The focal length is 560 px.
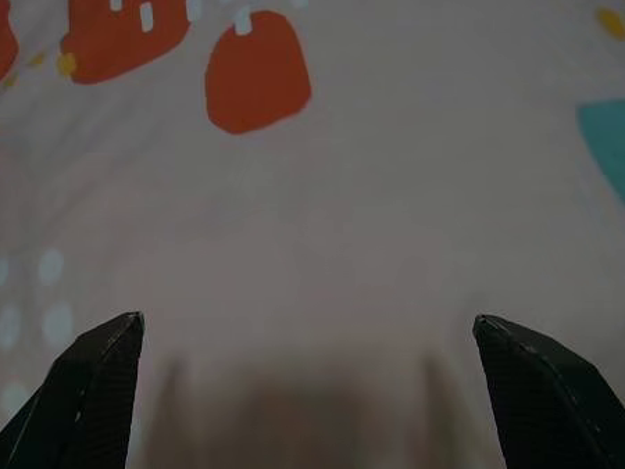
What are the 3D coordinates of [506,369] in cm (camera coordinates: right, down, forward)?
(3.5, 2.4, 10.2)

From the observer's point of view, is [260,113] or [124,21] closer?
[260,113]

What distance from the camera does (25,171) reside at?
0.710ft

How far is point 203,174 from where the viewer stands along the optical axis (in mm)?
191

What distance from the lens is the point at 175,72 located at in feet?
0.71

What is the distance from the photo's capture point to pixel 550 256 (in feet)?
0.56

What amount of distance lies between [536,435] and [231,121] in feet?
0.48

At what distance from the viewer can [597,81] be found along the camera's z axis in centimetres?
20.1

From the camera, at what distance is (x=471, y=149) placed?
0.19 meters

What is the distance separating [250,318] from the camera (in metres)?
0.17

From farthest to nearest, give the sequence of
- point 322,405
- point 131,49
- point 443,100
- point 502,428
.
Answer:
point 131,49 → point 443,100 → point 322,405 → point 502,428

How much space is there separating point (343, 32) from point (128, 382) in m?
0.16

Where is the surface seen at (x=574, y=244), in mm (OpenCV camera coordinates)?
(78, 3, 172)

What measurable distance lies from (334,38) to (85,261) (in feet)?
0.40

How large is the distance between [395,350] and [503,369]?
6.2cm

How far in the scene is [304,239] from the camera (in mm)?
176

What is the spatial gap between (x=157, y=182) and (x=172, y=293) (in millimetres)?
43

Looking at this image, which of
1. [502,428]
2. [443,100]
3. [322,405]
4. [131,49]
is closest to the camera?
[502,428]

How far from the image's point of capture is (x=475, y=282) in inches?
6.59

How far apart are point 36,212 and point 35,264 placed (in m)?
0.02

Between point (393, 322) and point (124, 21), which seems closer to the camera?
point (393, 322)

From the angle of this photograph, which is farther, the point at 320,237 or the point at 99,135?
the point at 99,135

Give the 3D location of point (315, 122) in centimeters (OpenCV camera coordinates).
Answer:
(0.1, -3.9, 19.4)
